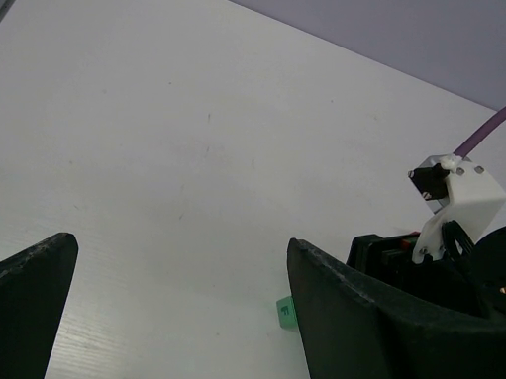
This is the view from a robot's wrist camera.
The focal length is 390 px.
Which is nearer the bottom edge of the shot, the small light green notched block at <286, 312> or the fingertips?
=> the small light green notched block at <286, 312>
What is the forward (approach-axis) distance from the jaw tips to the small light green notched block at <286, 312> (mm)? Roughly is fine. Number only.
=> 95
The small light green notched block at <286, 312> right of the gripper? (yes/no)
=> yes
